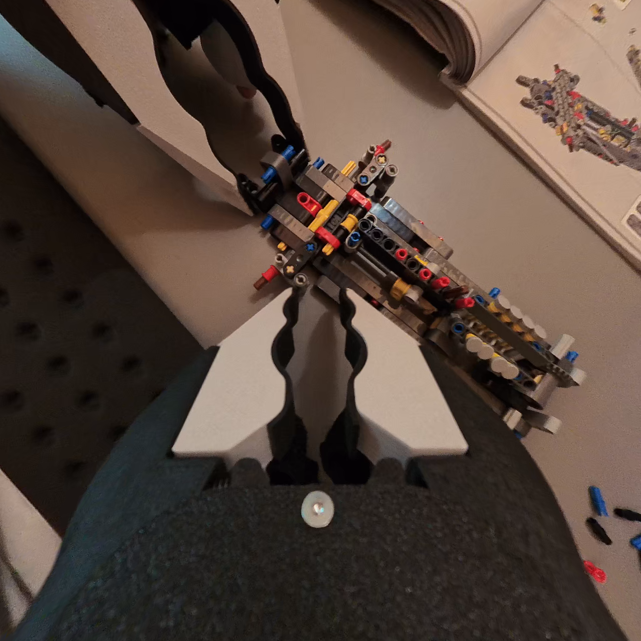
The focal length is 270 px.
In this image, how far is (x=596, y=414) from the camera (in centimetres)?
18.2

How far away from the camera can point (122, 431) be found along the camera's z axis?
0.131 metres

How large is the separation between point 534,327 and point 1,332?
26.3cm

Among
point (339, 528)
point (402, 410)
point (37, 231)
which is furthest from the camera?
point (37, 231)

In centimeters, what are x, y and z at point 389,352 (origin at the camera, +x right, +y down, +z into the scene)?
(2.3, 1.1, 9.1)

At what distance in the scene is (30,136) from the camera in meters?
0.159

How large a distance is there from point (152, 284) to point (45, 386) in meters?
0.067

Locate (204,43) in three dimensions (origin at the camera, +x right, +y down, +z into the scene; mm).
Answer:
(-63, -150, 149)

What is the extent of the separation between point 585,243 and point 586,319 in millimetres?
55

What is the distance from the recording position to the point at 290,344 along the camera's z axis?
107mm

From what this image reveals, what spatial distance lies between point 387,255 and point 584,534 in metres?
0.218

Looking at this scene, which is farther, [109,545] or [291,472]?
[291,472]

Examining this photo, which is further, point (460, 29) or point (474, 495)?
point (460, 29)

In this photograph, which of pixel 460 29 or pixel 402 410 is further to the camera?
pixel 460 29

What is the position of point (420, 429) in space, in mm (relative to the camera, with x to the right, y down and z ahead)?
(24, 27, 67)

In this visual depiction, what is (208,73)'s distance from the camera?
0.573 feet

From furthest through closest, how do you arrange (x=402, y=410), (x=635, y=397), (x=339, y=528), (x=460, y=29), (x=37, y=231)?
(x=635, y=397) > (x=460, y=29) > (x=37, y=231) > (x=402, y=410) > (x=339, y=528)

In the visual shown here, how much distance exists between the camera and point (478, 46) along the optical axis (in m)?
0.167

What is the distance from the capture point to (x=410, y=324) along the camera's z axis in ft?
0.538

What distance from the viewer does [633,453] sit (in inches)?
7.19

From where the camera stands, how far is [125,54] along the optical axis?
0.104 m

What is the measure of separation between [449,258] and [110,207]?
21.0 centimetres
